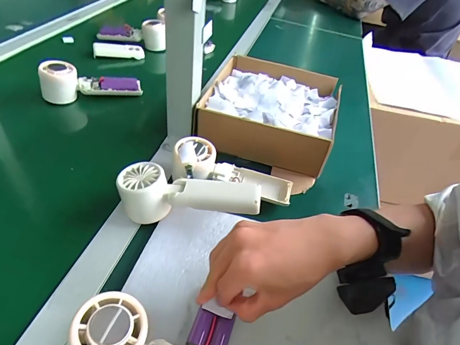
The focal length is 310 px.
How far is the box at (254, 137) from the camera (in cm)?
54.3
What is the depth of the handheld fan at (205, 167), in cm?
42.6
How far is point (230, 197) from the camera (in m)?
0.351
